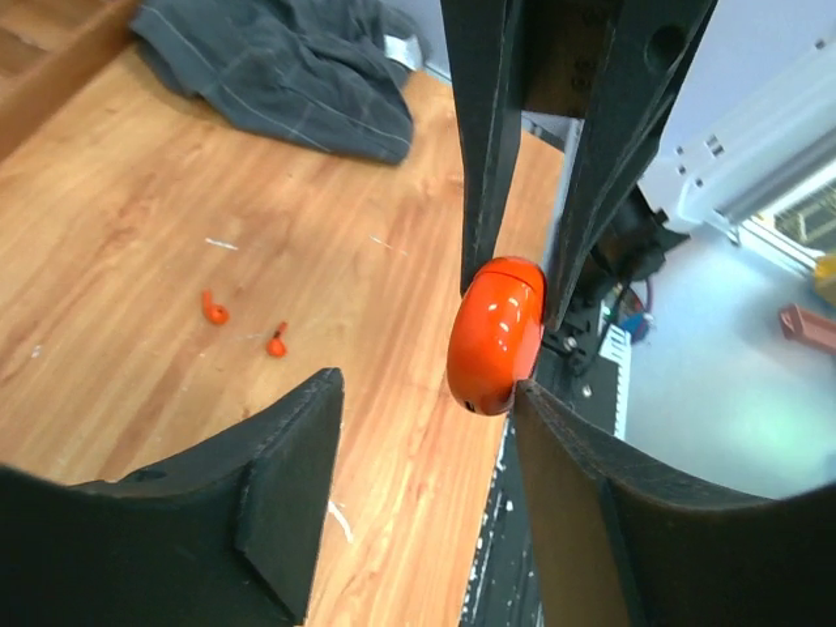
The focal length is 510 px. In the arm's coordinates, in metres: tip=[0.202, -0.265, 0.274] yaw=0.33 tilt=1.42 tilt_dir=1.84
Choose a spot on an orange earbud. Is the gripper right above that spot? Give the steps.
Orange earbud: at (498, 327)
Spot straight below the gripper: (298, 520)
Gap right in the image ≈ 0.012 m
Gap up in the image ≈ 0.007 m
Image right, in the arm's axes = (cos(yaw), sin(yaw)) = (cos(0.33), sin(0.33)) = (0.946, 0.324)
Image up, in the arm's axes = (-sin(yaw), cos(yaw)) = (-0.324, 0.946)
Move = gap right * image right + gap up * image up = 0.012 * (0.946, 0.324) + 0.007 * (-0.324, 0.946) = (0.009, 0.011) m
Goal = tip + move = (0.202, -0.265) + (0.009, 0.011) = (0.211, -0.254) m
Distance to move = sqrt(0.009^2 + 0.011^2) = 0.014 m
Lined up (within 0.02 m)? 0.014 < 0.02, so yes
